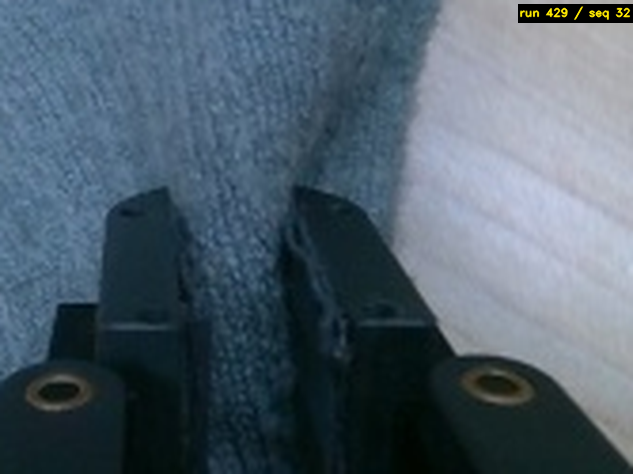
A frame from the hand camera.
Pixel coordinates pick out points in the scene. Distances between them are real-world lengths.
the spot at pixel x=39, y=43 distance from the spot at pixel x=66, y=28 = 0.005 meters
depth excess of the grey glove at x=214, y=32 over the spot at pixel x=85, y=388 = 0.039 meters
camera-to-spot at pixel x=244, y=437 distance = 0.096 meters
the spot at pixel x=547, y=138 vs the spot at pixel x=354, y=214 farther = the spot at pixel x=547, y=138
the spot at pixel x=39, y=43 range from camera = 0.118 meters
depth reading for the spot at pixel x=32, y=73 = 0.116 meters
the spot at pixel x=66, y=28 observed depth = 0.119 meters
